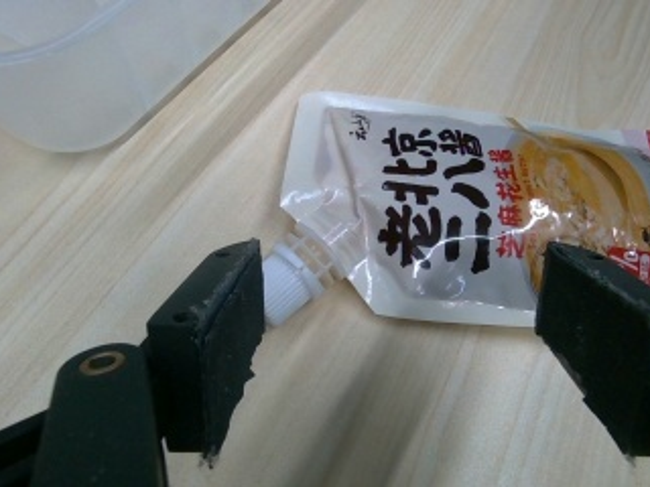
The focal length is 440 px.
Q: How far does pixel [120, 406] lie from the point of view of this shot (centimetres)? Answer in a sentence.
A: In this image, the depth of pixel [120, 406] is roughly 5.7 cm.
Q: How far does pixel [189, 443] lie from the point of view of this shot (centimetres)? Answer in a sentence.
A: In this image, the depth of pixel [189, 443] is roughly 6.9 cm.
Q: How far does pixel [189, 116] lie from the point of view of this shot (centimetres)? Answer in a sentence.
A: In this image, the depth of pixel [189, 116] is roughly 17.2 cm.
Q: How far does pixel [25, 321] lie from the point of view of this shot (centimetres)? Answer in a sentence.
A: In this image, the depth of pixel [25, 321] is roughly 13.8 cm.
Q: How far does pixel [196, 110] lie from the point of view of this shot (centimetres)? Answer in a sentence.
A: In this image, the depth of pixel [196, 110] is roughly 17.4 cm.
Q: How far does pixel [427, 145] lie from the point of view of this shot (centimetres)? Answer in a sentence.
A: In this image, the depth of pixel [427, 145] is roughly 15.5 cm.
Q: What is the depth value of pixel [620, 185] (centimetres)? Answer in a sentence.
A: The distance from the camera to pixel [620, 185] is 14.7 cm.
